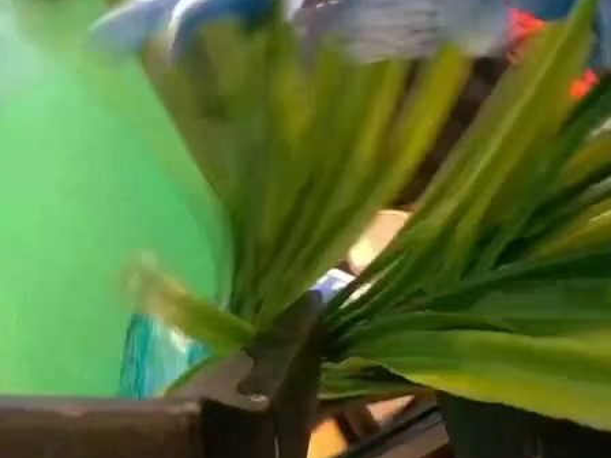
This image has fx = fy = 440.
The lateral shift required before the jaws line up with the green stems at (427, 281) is 1.6 centimetres right.
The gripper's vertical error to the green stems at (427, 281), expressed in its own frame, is 0.9 centimetres up.
